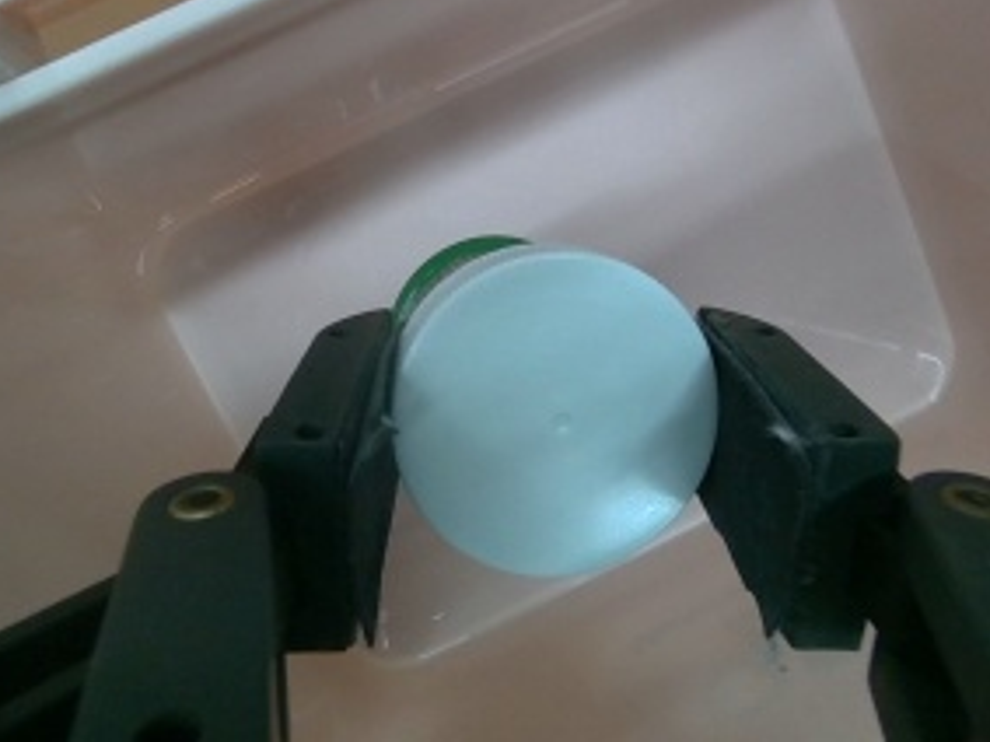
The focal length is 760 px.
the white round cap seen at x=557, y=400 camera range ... 9.0 centimetres
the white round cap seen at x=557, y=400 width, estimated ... 3.9 centimetres
